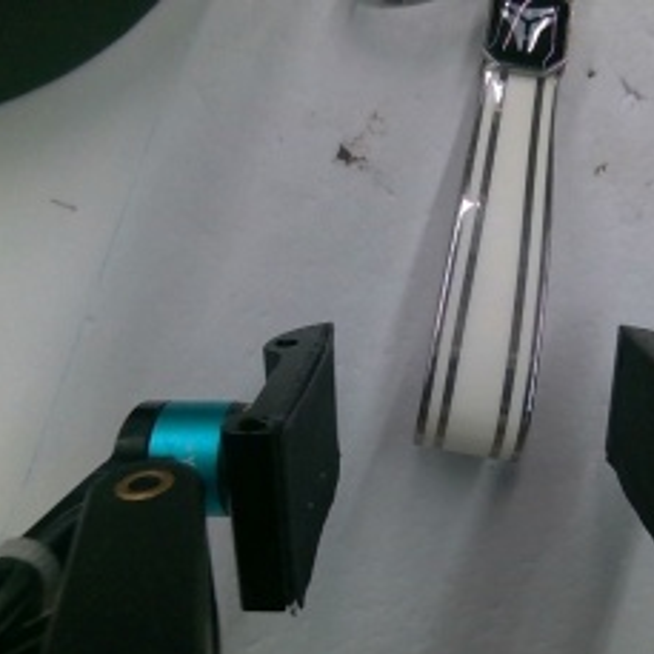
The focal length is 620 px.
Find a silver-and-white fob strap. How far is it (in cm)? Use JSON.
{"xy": [478, 389], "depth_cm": 9.9}
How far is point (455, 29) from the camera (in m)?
0.13
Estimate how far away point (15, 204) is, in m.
0.12
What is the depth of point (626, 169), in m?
0.12
